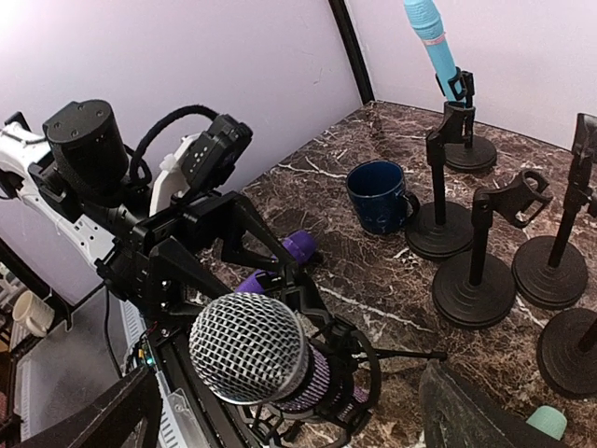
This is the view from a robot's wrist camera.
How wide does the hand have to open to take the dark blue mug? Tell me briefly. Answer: I'd put it at 3.3 inches.
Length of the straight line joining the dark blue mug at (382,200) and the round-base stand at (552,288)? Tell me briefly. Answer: The distance is about 10.2 inches.
